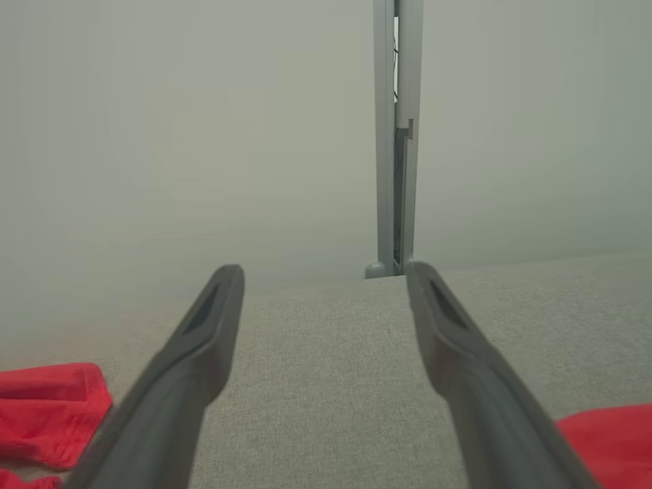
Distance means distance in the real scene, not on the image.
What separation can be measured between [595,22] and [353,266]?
56.4 centimetres

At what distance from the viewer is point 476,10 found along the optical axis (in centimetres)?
61.0

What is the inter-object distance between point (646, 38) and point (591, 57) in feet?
0.302

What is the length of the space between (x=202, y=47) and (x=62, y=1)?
0.663 feet

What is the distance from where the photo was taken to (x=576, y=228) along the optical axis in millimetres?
775

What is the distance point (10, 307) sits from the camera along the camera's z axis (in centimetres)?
78.9

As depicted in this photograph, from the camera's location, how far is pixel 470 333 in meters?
0.080

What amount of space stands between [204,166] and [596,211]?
724 mm

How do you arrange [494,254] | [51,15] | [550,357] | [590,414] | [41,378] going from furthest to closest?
[494,254] → [51,15] → [550,357] → [41,378] → [590,414]

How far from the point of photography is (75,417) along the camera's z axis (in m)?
0.289

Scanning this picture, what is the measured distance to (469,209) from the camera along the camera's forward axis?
75.3 cm

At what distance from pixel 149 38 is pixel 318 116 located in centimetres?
27.4

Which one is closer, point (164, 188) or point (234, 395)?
point (234, 395)

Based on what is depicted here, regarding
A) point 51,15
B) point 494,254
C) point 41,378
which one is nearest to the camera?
point 41,378

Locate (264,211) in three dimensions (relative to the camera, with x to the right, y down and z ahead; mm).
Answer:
(-107, -58, 728)

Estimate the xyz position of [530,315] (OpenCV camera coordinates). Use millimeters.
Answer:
(194, 68, 381)

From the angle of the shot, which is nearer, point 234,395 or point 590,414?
point 590,414

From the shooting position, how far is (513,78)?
2.147 ft

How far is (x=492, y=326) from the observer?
37.0 cm

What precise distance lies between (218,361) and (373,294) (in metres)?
0.381

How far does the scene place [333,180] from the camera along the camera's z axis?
2.333 feet

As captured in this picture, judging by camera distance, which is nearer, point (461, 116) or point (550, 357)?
point (550, 357)

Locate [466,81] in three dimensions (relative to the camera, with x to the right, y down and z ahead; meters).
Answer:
(0.227, -0.263, 0.655)
